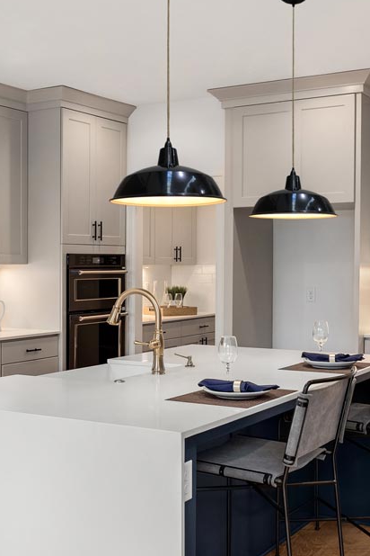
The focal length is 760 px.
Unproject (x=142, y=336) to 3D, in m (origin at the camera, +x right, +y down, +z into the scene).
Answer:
(-0.35, 0.49, 6.28)

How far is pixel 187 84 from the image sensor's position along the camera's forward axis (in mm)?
5501

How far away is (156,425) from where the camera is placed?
2.26 meters

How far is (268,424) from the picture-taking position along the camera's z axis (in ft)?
11.8

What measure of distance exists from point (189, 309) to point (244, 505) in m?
4.27

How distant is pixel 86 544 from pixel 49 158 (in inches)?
154

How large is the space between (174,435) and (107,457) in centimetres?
26

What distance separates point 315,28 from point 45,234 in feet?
8.54

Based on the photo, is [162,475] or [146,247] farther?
[146,247]

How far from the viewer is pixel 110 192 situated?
6.19 metres

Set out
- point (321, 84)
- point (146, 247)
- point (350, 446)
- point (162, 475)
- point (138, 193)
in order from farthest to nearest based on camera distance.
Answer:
point (146, 247) → point (321, 84) → point (350, 446) → point (138, 193) → point (162, 475)

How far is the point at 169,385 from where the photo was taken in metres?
3.05

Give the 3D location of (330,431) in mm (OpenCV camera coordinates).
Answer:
(518, 547, 2680)

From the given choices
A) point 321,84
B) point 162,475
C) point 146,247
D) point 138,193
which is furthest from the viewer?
point 146,247

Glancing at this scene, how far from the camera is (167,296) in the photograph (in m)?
7.78

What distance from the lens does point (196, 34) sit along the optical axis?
14.4ft

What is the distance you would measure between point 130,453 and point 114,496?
0.15 m

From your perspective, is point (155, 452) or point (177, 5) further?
point (177, 5)

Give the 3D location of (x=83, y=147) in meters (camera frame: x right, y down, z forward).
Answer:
(-0.77, -0.99, 5.89)

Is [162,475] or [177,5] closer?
[162,475]

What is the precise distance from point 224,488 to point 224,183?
320cm

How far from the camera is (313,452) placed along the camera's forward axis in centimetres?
274

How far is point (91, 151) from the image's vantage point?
19.5ft
